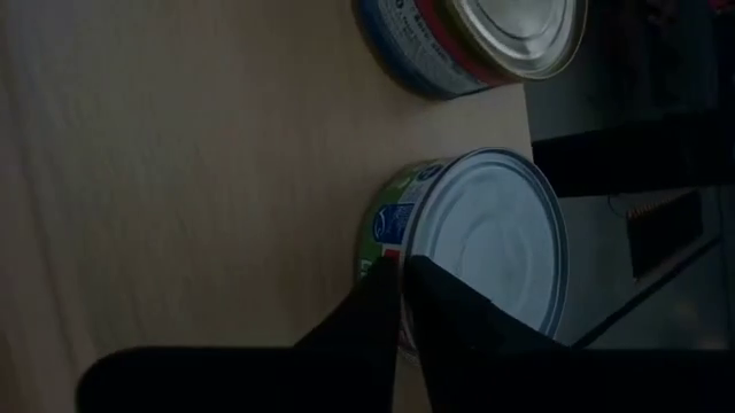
Q: Could you estimate how far the spot at (662,314) is from the camera? Report lengths in meters.
A: about 2.089 metres
Q: What distance separates the blue-grey-topped tin at (488,248) from the camera? Report lengths in meters.
A: about 0.121 metres
Q: Not the pixel distance, the real one: how far is the spot at (48,239) from the blue-grey-topped tin at (488,248)? Report lengths in meters.
A: about 0.117 metres
